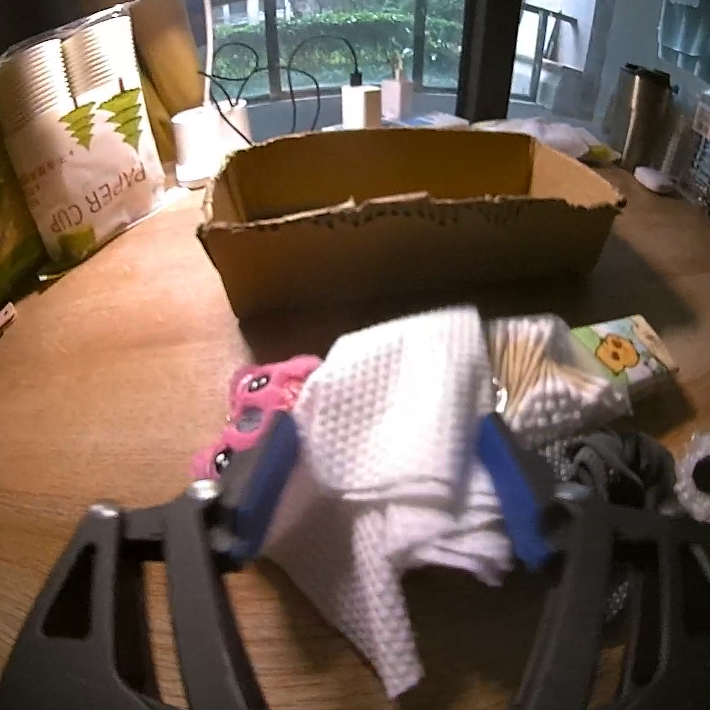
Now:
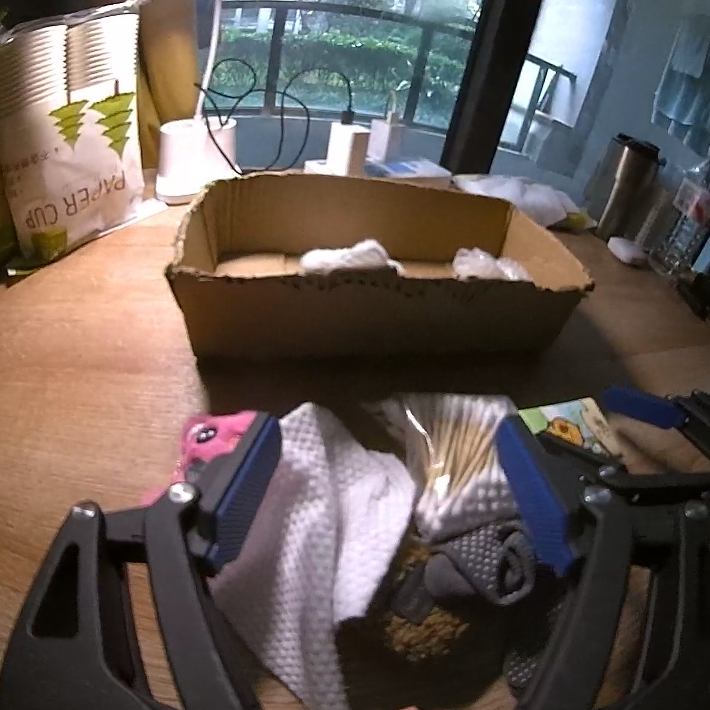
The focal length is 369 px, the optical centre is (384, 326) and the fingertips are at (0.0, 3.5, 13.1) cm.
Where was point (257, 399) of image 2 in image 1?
[304, 347]
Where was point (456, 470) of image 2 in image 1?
[510, 386]
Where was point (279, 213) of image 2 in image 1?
[302, 171]
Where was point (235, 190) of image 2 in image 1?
[255, 156]
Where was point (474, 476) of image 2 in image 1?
[529, 391]
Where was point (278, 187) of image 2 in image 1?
[297, 147]
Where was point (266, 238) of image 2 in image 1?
[293, 197]
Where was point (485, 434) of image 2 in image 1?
[534, 350]
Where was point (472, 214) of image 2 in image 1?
[495, 152]
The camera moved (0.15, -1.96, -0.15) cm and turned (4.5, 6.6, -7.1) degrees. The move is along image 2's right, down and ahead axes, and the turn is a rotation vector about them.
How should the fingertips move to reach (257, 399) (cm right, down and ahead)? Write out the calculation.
Same point in image 1: (304, 347)
Lens distortion: too large to triangulate
Depth ≈ 19.1 cm
Right of the camera ≈ -7.0 cm
Down from the camera ≈ 4.0 cm
From the fingertips = (right, down, depth) − fingertips = (-7.0, 4.0, 19.1) − (0.0, 3.5, 13.1) = (-7.0, 0.5, 6.0) cm
Would the fingertips close on that exact spot? no
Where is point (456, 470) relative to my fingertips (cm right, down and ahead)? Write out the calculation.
Same point in image 1: (510, 386)
Lens distortion: too large to triangulate
Depth ≈ 14.3 cm
Right of the camera ≈ 3.0 cm
Down from the camera ≈ 6.0 cm
From the fingertips = (right, down, depth) − fingertips = (3.0, 6.0, 14.3) − (0.0, 3.5, 13.1) = (3.0, 2.5, 1.2) cm
Would the fingertips close on that exact spot? no
